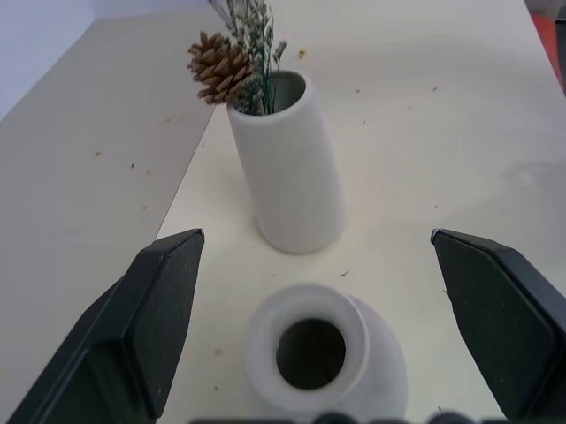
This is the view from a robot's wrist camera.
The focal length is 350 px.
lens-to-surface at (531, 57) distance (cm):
38.3
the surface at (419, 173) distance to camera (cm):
31.7
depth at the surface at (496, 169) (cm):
30.4
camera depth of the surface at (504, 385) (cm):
6.9
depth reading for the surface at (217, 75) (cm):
18.4
